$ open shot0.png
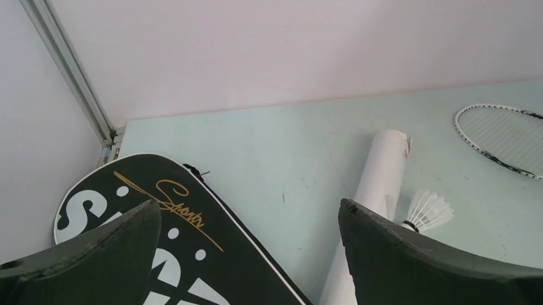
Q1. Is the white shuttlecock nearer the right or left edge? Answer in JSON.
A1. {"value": "right"}

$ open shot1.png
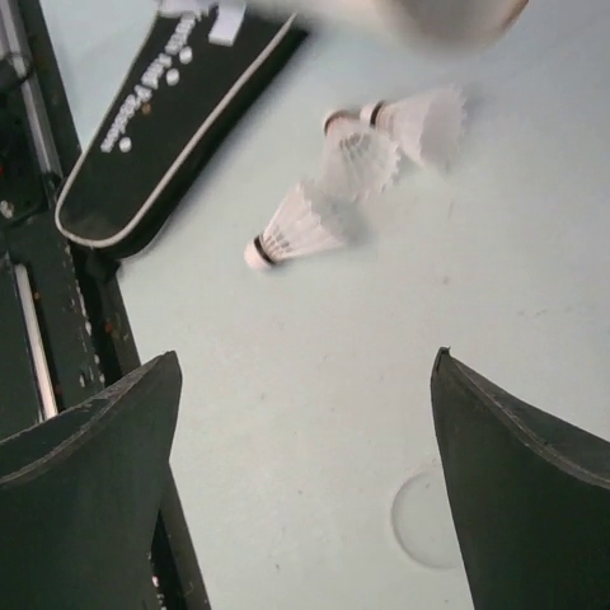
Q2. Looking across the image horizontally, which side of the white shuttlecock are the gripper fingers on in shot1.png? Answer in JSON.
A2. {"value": "left"}

